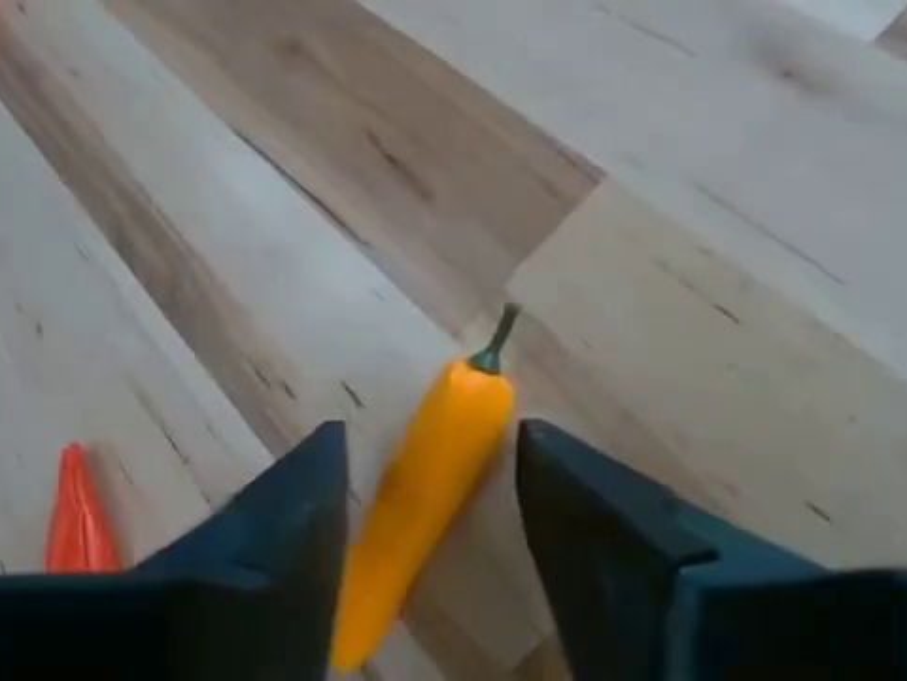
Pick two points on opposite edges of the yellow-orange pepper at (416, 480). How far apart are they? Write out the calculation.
Physical span ≈ 1.5 cm
Edges: (387, 463), (461, 508)
Apparent span = √((461 − 387)² + (508 − 463)²) = 87 px
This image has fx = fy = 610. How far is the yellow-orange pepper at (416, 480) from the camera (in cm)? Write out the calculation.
Depth = focal length × physical span / apparent span = 610 × 1.5 / 87 = 10.5 cm
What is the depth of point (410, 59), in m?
0.14
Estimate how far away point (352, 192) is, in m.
0.14
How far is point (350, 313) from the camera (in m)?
0.13
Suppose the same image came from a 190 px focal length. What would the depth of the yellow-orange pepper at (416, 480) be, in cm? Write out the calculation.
Depth = focal length × physical span / apparent span = 190 × 1.5 / 87 = 3.3 cm
